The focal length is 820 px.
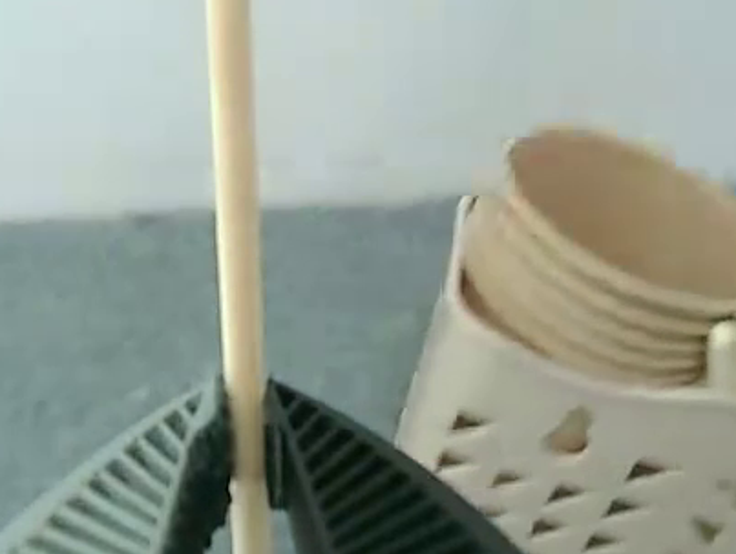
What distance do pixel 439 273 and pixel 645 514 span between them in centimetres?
28.7

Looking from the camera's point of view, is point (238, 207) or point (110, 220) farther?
point (110, 220)

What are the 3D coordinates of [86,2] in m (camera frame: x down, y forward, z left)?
(-0.136, 0.400, 0.139)

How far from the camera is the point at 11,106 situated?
1.365ft

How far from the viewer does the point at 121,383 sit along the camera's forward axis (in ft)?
1.271

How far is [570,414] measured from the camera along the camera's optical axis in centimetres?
20.9

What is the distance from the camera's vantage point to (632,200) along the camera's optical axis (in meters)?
0.244

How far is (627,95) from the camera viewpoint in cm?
56.8

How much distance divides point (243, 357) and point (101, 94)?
0.351 meters

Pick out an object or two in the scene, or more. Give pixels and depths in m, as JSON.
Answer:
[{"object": "upright chopstick", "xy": [227, 90], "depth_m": 0.110}]

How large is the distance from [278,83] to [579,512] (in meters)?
0.315

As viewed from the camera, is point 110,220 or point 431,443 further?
point 110,220

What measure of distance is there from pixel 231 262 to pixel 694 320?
4.74 inches

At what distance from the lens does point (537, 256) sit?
0.197 m

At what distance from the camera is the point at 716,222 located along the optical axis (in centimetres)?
23.6

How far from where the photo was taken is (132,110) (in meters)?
0.443

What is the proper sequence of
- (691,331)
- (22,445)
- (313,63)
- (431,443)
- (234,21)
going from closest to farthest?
(234,21)
(691,331)
(431,443)
(22,445)
(313,63)

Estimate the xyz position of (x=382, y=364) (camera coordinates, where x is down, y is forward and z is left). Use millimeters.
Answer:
(45, 429, -7)
